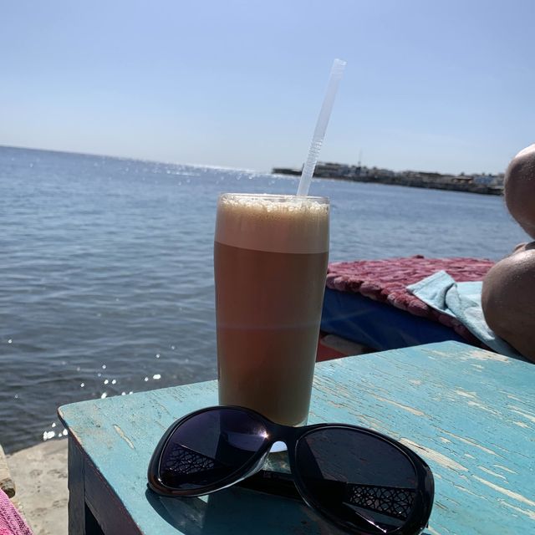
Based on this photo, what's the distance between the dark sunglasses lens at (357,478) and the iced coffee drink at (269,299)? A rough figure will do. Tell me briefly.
They're about 106 mm apart.

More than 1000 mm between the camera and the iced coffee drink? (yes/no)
No

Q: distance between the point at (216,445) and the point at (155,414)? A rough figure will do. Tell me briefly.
Estimated: 54 mm.

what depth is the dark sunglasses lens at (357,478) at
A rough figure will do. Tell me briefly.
Roughly 419 mm from the viewpoint.

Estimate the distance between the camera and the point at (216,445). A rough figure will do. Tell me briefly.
425 mm from the camera.

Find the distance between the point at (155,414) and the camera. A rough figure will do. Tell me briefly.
461 mm.

